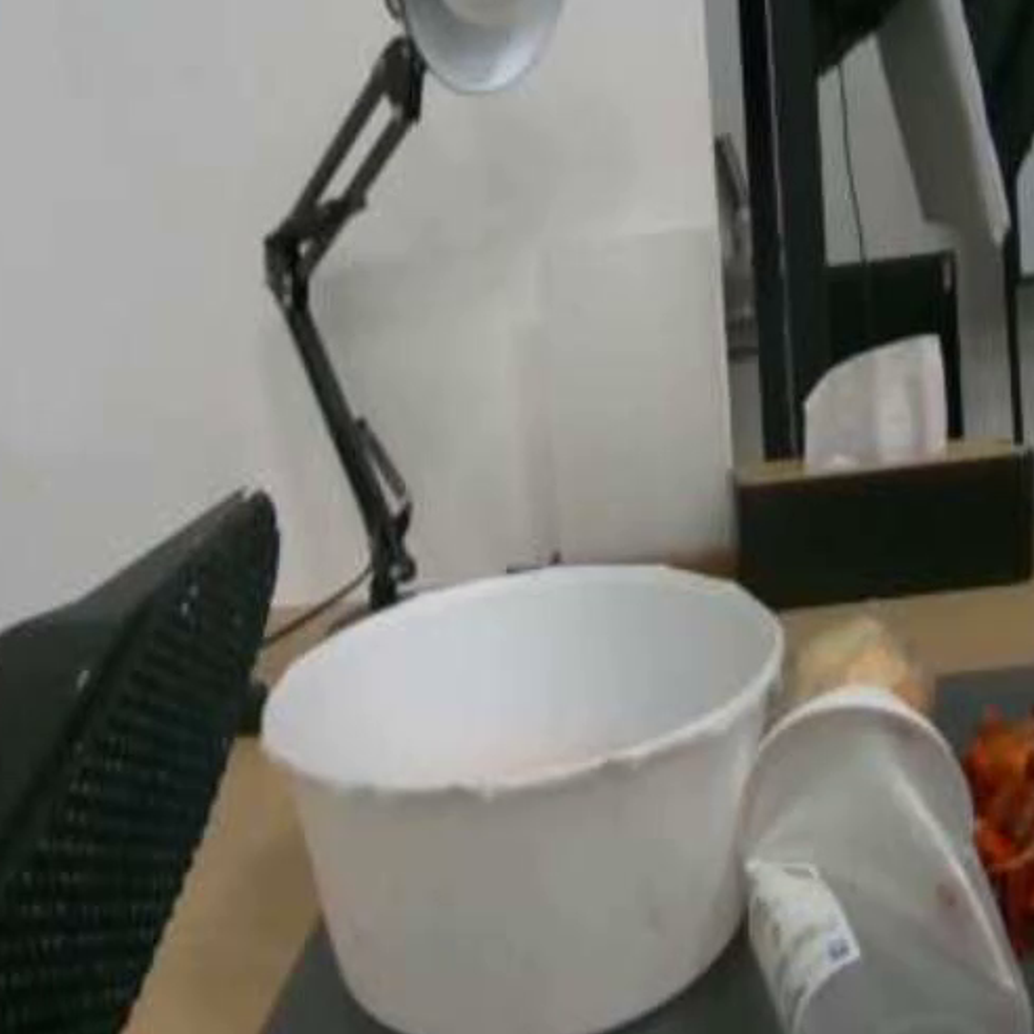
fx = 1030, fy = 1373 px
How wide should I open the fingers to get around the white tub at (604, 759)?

Around 17.6 cm.

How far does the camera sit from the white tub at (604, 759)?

Around 35.1 cm.

